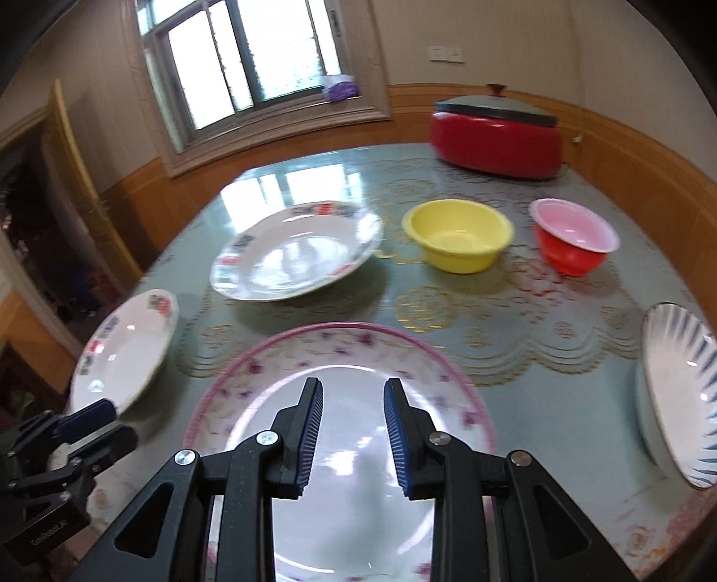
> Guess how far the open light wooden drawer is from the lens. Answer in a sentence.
The camera can't see the open light wooden drawer from here.
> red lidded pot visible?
Yes.
